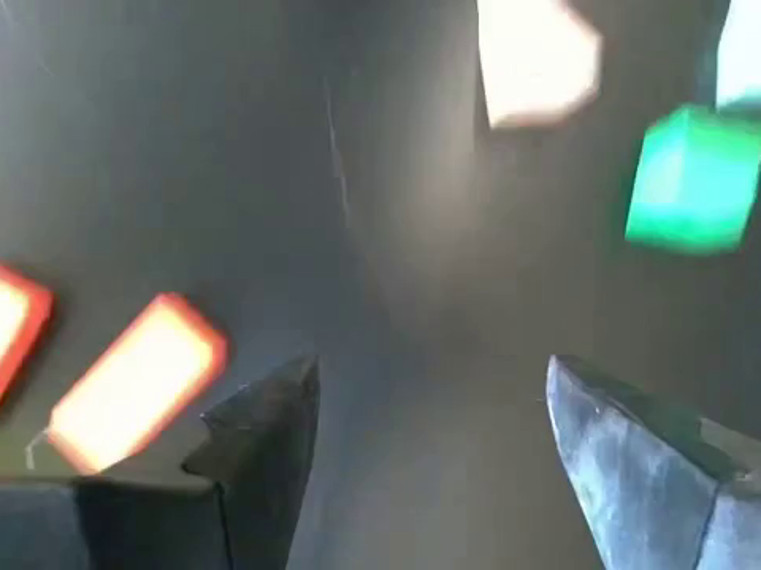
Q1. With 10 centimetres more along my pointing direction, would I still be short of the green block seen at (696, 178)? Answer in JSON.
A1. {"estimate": false}

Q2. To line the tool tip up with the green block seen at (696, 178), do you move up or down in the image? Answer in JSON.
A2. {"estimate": "up"}

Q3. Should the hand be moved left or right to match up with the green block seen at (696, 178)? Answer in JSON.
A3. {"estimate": "right"}

